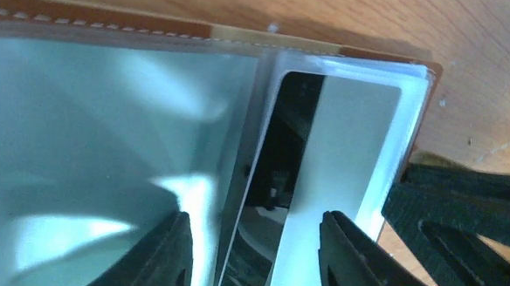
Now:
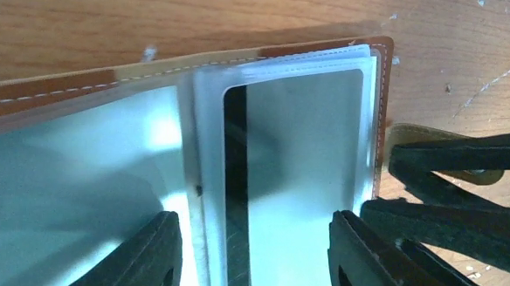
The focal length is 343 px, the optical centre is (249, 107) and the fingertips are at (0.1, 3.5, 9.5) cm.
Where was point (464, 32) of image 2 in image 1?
[495, 95]
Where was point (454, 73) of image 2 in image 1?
[478, 129]
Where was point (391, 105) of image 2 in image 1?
[426, 142]
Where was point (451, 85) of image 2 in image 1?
[473, 140]
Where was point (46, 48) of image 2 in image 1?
out of view
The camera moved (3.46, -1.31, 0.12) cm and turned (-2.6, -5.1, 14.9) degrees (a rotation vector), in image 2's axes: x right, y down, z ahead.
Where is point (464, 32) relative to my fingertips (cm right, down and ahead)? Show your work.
In image 1: (495, 95)
Lens distortion: small
Without the rotation = (495, 95) rotated by (2.6, 5.1, -14.9) degrees = (532, 6)
Shift in x = 532 − 464 = 68 px
Pixels from centre = 532 − 249 = 283 px
Depth = (focal length × move right − pixels from centre × move ahead) / shift = (343 × 3.46 − 283 × 0.12) / 68 = (1186.78 − 33.96) / 68 = 1152.82 / 68 = 17.0 cm
Right of the camera = (x − centre x) × depth / focal length = (464 − 249) × 17.0 / 343 = 10.7 cm
Down from the camera = (y − centre y) × depth / focal length = (32 − 107) × 17.0 / 343 = -3.7 cm
From the fingertips = (right, down, depth) − fingertips = (10.7, -3.7, 17.0) − (0.1, 3.5, 9.5) = (10.6, -7.2, 7.5) cm
Is that point where the fingertips would close? no
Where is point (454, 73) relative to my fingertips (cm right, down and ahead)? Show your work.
In image 1: (478, 129)
Lens distortion: small
Without the rotation = (478, 129) rotated by (2.6, 5.1, -14.9) degrees = (521, 47)
Shift in x = 521 − 454 = 67 px
Pixels from centre = 521 − 249 = 272 px
Depth = (focal length × move right − pixels from centre × move ahead) / shift = (343 × 3.46 − 272 × 0.12) / 67 = (1186.78 − 32.64) / 67 = 1154.14 / 67 = 17.2 cm
Right of the camera ≈ 10.4 cm
Down from the camera ≈ -1.7 cm
From the fingertips = (right, down, depth) − fingertips = (10.4, -1.7, 17.2) − (0.1, 3.5, 9.5) = (10.3, -5.2, 7.7) cm
Is that point where the fingertips would close? no
